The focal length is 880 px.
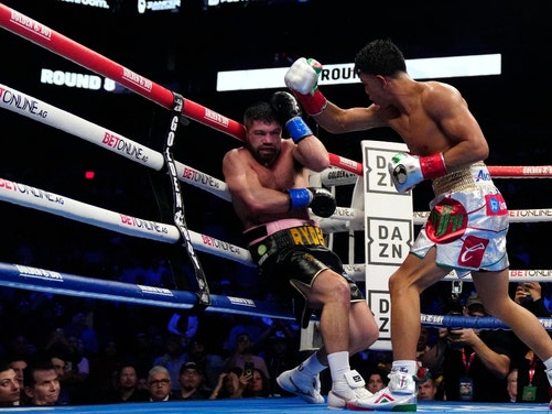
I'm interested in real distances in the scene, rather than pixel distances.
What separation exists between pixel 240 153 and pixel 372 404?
123 cm

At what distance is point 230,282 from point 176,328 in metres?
1.73

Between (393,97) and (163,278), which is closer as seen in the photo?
(393,97)

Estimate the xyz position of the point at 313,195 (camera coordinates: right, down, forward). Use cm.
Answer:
(15, -4, 340)

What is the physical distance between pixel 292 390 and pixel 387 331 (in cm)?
65

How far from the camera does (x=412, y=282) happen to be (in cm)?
296

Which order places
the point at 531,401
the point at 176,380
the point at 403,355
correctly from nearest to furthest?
the point at 403,355 → the point at 531,401 → the point at 176,380

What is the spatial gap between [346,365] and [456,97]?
0.99 meters

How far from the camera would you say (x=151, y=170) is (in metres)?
3.21

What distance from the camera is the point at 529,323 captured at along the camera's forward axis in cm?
317

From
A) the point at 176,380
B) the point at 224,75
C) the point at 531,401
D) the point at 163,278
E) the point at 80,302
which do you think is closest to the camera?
the point at 531,401

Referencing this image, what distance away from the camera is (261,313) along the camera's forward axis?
344 centimetres

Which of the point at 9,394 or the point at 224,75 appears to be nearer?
the point at 9,394

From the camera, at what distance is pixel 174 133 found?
3226 mm

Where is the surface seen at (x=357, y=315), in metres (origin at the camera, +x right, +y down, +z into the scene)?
(0.32, 0.42, 3.39)

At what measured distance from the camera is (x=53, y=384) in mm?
4143

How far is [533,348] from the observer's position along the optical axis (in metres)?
3.18

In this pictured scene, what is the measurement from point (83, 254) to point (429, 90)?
8.60 metres

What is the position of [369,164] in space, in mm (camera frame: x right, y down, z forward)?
(428, -194, 4005)

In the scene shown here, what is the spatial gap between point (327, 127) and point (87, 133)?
1.12 m

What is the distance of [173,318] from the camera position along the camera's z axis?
31.9 ft

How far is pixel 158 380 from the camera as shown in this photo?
5.18 metres
